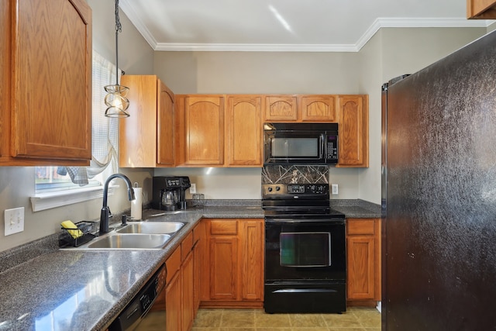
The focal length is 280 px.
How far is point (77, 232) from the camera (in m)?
1.54
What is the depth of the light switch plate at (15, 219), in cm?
125.9
